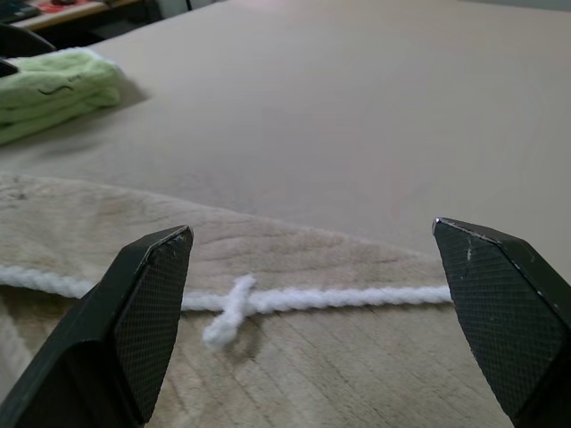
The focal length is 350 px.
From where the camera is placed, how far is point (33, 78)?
381 mm

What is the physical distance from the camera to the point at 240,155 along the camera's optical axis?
307 millimetres

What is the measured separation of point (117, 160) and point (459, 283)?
318 millimetres

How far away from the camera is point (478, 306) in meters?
0.08

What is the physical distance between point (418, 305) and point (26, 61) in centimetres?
52.6

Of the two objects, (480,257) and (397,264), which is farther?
(397,264)

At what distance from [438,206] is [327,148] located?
0.347 ft

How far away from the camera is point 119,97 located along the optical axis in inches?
17.01

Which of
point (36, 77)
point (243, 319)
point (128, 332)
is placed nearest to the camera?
point (128, 332)

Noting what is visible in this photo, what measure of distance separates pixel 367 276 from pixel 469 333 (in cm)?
10.1

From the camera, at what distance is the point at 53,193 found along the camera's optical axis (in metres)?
0.29

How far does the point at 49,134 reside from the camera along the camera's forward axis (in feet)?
1.28

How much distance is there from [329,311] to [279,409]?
0.05 meters

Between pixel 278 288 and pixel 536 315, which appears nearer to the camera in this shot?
pixel 536 315

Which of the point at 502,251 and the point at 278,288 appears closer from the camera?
the point at 502,251

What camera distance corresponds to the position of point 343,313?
17.4 cm

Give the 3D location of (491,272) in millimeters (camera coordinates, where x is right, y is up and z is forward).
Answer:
(45, -13, 76)

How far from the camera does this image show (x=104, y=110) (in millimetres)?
421

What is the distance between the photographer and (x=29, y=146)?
0.37 m

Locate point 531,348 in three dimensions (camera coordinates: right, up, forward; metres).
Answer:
(0.045, -0.024, 0.064)

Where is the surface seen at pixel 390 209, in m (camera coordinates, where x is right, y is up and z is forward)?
(0.071, 0.004, 0.235)

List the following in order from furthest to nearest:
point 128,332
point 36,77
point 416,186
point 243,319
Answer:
1. point 36,77
2. point 416,186
3. point 243,319
4. point 128,332

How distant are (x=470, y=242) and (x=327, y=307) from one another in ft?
0.34
